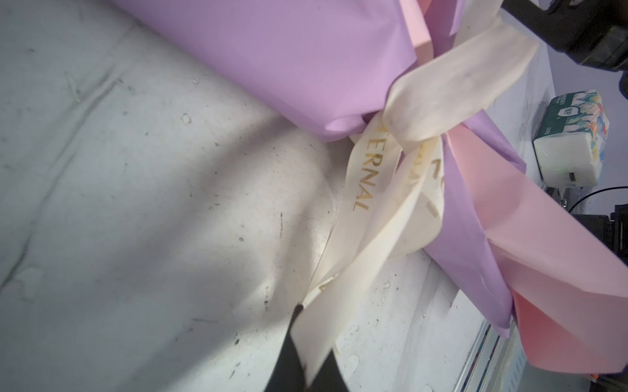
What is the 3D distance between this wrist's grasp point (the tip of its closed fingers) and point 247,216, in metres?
0.053

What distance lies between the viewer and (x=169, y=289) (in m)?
0.096

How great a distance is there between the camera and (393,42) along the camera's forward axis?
0.076 metres

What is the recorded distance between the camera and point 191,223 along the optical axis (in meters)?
0.100

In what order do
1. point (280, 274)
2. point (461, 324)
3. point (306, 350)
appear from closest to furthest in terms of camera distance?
point (306, 350) → point (280, 274) → point (461, 324)

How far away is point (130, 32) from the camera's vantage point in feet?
0.297

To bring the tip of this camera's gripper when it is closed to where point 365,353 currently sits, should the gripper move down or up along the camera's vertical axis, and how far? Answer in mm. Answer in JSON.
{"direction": "down", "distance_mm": 54}

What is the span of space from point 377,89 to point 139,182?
0.331ft

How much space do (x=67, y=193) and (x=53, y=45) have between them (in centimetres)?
5.0

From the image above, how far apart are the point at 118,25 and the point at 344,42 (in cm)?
9.1

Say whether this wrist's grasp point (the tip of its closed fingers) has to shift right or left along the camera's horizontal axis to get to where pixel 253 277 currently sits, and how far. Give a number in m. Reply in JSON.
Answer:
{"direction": "left", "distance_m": 0.028}

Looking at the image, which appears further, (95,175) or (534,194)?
(534,194)

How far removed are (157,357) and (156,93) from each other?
0.343 ft

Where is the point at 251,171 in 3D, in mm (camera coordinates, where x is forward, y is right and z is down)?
(115, -29, -11)

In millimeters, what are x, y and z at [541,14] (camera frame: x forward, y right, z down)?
(148, 157, -112)

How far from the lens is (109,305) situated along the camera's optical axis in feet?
0.281

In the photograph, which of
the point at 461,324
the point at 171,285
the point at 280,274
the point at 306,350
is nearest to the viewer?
the point at 306,350

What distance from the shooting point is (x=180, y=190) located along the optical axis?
9.8 cm

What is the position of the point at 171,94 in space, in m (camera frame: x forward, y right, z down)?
(0.097, -0.060, -0.040)

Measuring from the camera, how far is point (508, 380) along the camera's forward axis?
0.922 feet

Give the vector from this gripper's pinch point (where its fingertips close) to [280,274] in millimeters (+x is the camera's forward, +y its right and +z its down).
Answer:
(29, -15, -9)

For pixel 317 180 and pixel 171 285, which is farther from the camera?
pixel 317 180

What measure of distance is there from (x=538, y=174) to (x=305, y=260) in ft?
1.506

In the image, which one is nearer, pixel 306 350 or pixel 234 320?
pixel 306 350

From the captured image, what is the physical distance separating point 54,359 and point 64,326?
0.010m

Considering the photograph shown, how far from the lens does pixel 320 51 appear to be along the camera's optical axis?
0.073m

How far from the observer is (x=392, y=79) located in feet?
0.270
